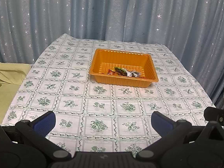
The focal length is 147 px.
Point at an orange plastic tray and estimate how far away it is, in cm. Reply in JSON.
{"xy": [99, 59], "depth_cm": 71.3}
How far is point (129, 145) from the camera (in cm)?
37.8
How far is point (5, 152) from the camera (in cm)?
5.1
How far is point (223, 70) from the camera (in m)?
1.167
